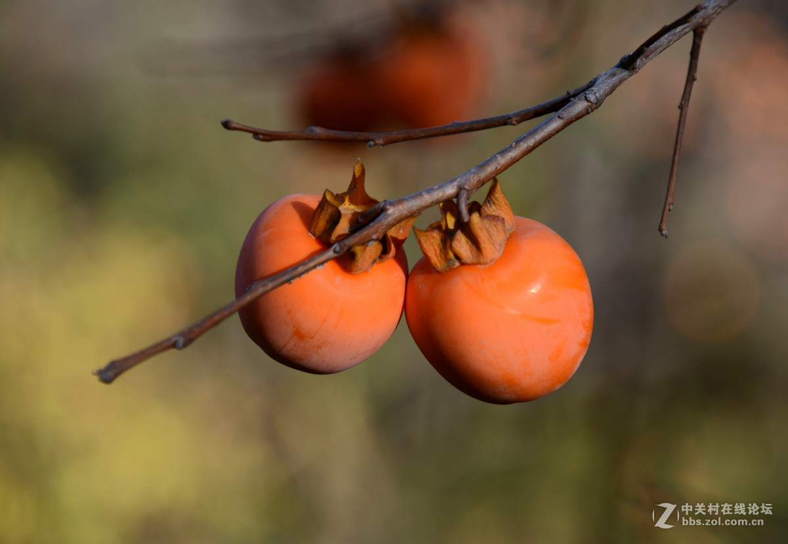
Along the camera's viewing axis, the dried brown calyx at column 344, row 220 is 18.8 centimeters out.
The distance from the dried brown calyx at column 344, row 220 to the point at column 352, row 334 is 3.5 centimeters.
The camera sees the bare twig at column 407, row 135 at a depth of 20.1 centimeters.
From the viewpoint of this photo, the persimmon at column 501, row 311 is 18.2 centimeters away.
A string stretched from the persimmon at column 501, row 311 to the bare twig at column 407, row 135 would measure 6.5 centimeters.
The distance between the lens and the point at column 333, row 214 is 18.7 centimeters.
